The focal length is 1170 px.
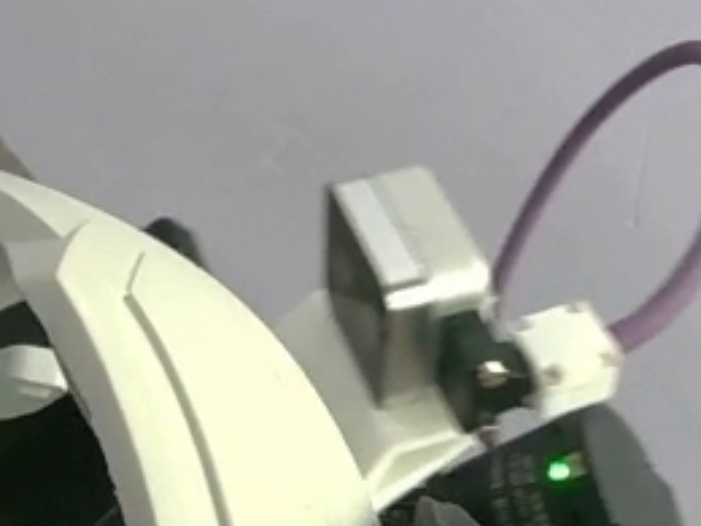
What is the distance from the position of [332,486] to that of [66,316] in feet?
0.12

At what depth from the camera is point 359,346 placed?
9.88 inches

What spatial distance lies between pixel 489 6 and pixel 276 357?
0.62 metres

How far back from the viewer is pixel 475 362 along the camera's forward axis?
0.25 meters

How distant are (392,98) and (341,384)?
52.6 cm

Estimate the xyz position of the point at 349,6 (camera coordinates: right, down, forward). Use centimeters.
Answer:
(-0.2, -15.8, 74.7)

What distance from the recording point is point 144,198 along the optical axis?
32.76 inches

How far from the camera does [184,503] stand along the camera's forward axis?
0.11 m

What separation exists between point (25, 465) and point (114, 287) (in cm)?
19.2

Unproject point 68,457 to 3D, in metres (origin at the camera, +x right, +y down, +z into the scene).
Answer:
(-0.074, 0.051, 0.301)

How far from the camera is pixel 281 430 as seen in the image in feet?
0.42

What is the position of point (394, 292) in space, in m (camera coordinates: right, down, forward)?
(0.009, 0.006, 0.238)

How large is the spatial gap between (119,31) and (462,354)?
23.59 inches

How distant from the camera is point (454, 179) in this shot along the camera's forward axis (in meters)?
0.77

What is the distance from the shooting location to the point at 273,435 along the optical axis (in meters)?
0.13

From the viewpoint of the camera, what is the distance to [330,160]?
788mm

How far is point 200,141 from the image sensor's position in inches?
31.68
